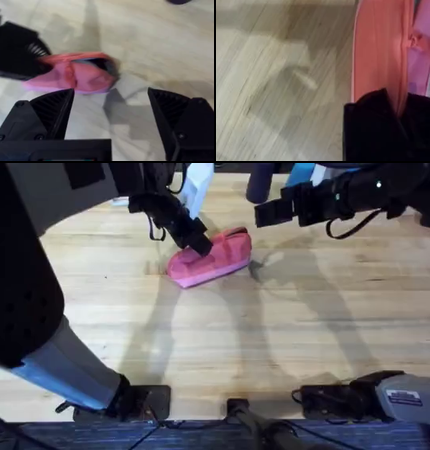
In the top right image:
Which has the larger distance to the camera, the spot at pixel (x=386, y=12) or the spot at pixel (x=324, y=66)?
the spot at pixel (x=324, y=66)
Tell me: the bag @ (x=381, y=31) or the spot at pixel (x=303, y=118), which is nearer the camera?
the bag @ (x=381, y=31)
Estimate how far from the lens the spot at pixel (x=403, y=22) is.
roughly 164 millimeters
